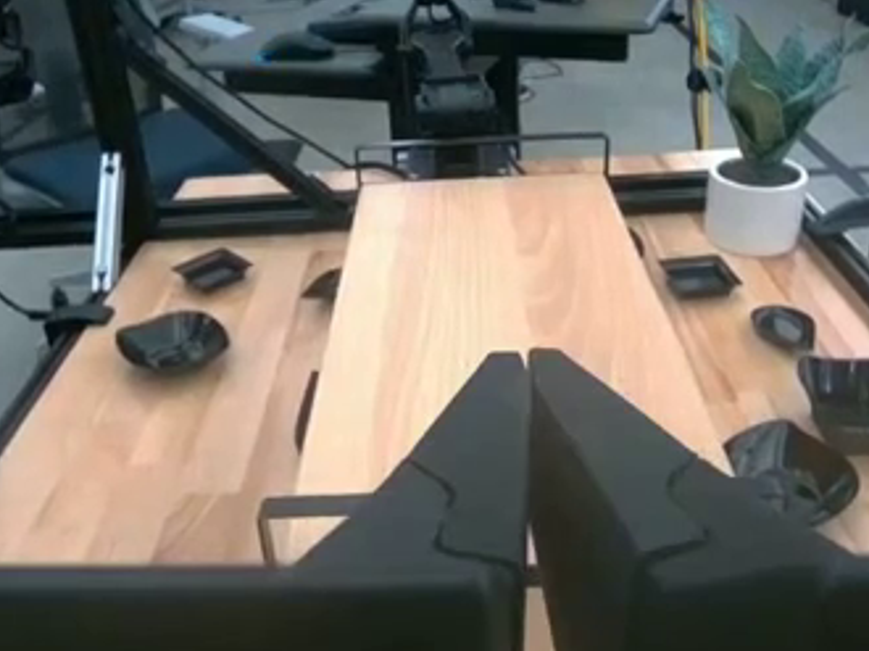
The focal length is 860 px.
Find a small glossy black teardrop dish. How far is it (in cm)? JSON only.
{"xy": [177, 341], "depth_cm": 72.3}
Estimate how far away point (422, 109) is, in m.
0.898
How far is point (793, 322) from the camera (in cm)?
72.7
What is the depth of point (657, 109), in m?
3.464
